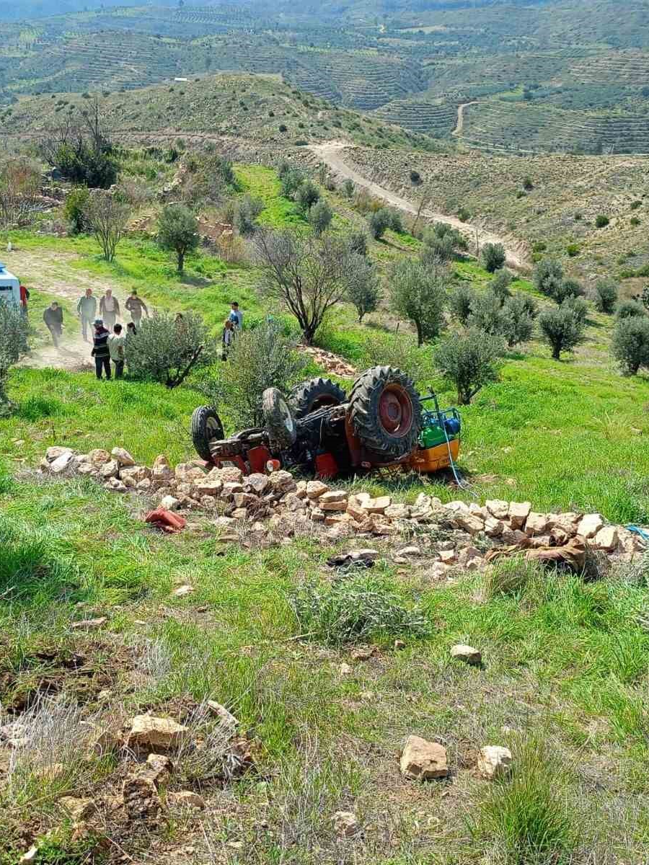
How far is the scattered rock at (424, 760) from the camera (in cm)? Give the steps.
Opposite edges: (400, 757), (448, 757)
Real size: about 25.8 cm
Size in pixels = 448 - 400 = 48 px
Focal length: about 740 px
Depth = focal length * real size / size in pixels = 740 * 25.8 / 48 = 397.8 cm
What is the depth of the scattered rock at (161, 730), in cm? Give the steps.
Opposite edges: (128, 727), (186, 737)
Real size: about 30.4 cm
Size in pixels = sqrt((186 - 128)^2 + (737 - 727)^2) = 59 px
Depth = focal length * real size / size in pixels = 740 * 30.4 / 59 = 381.3 cm
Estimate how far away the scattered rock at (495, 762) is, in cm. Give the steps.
Opposite edges: (477, 761), (512, 761)
Real size: about 19.1 cm
Size in pixels = 512 - 477 = 35 px
Depth = focal length * real size / size in pixels = 740 * 19.1 / 35 = 403.8 cm
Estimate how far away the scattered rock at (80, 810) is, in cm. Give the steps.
Opposite edges: (59, 805), (97, 809)
Real size: about 17.2 cm
Size in pixels = sqrt((97 - 59)^2 + (809 - 805)^2) = 38 px
Depth = focal length * real size / size in pixels = 740 * 17.2 / 38 = 334.9 cm
